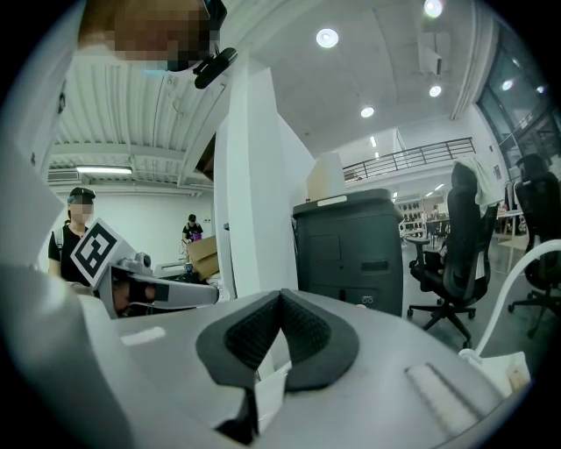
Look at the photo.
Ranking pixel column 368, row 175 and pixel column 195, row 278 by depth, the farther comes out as pixel column 368, row 175.
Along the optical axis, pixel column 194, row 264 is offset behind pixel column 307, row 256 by 2.1 ft.
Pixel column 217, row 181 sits 4.5 ft from the camera.
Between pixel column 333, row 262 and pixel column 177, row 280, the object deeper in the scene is pixel column 177, row 280.
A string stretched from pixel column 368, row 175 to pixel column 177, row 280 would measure 22.0 ft.
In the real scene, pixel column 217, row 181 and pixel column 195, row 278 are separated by 3.6 ft, point to point.
